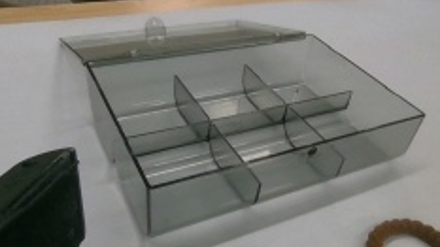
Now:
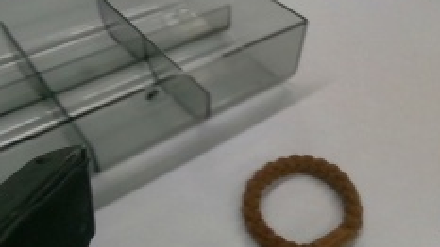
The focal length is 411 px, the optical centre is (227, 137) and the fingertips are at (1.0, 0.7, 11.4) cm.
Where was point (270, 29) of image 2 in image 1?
[390, 116]
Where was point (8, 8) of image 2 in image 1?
[179, 66]
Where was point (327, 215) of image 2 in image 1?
out of view
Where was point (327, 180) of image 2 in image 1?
[433, 243]
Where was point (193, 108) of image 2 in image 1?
[321, 168]
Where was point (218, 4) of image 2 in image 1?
[341, 89]
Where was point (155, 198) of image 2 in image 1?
[294, 233]
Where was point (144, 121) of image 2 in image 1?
[281, 172]
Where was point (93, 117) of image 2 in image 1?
[257, 164]
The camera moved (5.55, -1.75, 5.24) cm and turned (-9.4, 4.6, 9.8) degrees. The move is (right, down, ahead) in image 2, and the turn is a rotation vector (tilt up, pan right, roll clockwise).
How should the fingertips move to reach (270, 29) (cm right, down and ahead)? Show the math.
Same point in image 1: (390, 116)
Lens distortion: small
With the camera's turn undone = (390, 116) rotated by (9.4, -4.6, -9.8) degrees = (345, 24)
Disparity in x = 345 - 270 = 75 px
Pixels from centre = 345 - 227 = 118 px
Depth = (focal length * move right - pixels from centre * move ahead) / disparity = (411 * 5.55 - 118 * 5.24) / 75 = (2281.05 - 618.32) / 75 = 1662.73 / 75 = 22.2 cm
Right of the camera = (x - centre x) * depth / focal length = (270 - 227) * 22.2 / 411 = 2.3 cm
Down from the camera = (y - centre y) * depth / focal length = (29 - 137) * 22.2 / 411 = -5.8 cm
Offset = (right, down, depth) - fingertips = (2.3, -5.8, 22.2) - (1.0, 0.7, 11.4) = (1.3, -6.5, 10.8) cm
Between the fingers? no
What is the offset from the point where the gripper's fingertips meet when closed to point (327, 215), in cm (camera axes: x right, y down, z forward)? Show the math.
Same point in image 1: out of view, so can't triangulate
Estimated depth ~ 17.7 cm
Right of the camera = (x - centre x) * depth / focal length = (327 - 227) * 17.7 / 411 = 4.3 cm
Down from the camera = (y - centre y) * depth / focal length = (215 - 137) * 17.7 / 411 = 3.4 cm
Offset = (right, down, depth) - fingertips = (4.3, 3.4, 17.7) - (1.0, 0.7, 11.4) = (3.3, 2.7, 6.3) cm
Between the fingers? no
